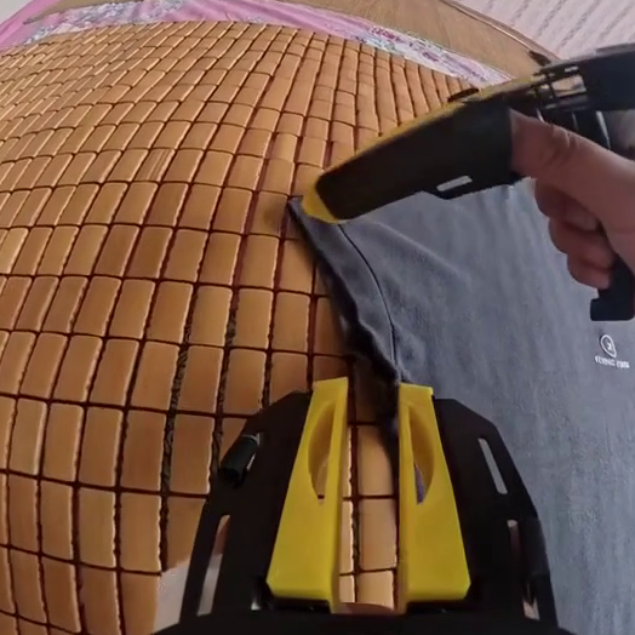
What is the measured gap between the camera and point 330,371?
0.564 ft

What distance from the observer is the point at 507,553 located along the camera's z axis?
51mm

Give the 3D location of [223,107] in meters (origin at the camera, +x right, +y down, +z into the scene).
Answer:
(-0.083, -0.176, 0.259)

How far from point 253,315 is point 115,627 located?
0.17m

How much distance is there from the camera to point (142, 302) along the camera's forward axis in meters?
0.17

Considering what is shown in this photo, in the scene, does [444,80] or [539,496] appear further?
[444,80]

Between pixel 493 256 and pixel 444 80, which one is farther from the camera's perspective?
pixel 444 80

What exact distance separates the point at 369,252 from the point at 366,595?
0.19 metres

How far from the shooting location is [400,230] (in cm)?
22.7

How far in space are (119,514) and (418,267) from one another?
21.4cm

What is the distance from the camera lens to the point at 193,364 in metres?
0.16

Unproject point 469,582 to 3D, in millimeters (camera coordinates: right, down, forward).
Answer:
(28, 51, 48)

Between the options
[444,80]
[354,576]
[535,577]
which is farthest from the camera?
[444,80]

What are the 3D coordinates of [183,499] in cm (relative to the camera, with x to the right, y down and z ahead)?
(-6.1, 7.5, 13.0)

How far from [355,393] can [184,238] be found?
132mm

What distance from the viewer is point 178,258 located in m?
0.19

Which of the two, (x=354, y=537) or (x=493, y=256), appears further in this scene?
(x=493, y=256)

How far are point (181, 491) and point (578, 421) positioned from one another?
254 millimetres

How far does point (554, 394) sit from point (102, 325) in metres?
0.28

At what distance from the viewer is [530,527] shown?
5.6 centimetres

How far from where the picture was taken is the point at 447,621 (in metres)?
0.04

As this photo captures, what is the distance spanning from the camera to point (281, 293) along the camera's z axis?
18.8cm

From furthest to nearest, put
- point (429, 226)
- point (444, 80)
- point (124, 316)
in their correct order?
point (444, 80)
point (429, 226)
point (124, 316)
